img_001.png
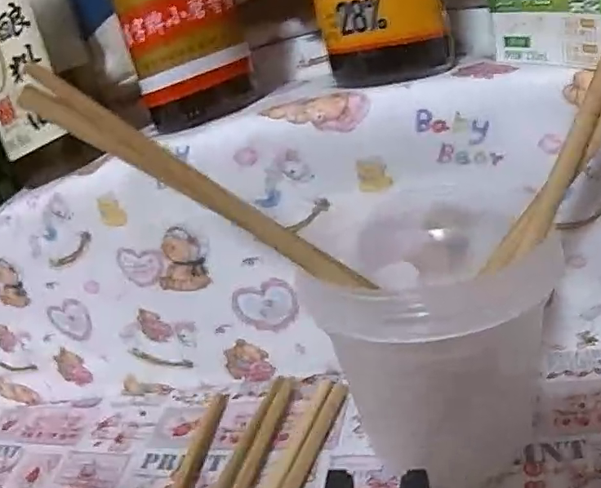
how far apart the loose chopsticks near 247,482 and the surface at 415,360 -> approximately 0.120 m
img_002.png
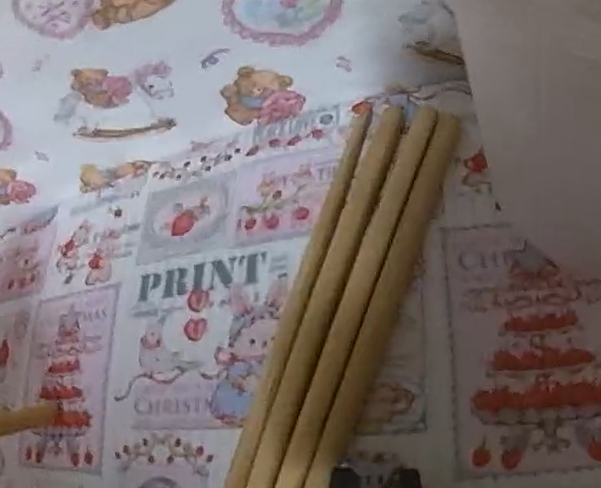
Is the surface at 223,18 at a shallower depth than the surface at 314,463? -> no
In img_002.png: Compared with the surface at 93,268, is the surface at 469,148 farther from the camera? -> no
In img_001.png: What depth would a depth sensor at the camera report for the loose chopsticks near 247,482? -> approximately 0.217 m
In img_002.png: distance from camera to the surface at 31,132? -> approximately 0.184 m
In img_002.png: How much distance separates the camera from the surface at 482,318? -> approximately 0.131 m
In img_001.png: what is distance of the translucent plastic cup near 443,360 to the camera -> approximately 0.147 m
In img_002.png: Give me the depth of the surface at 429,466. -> approximately 0.118 m
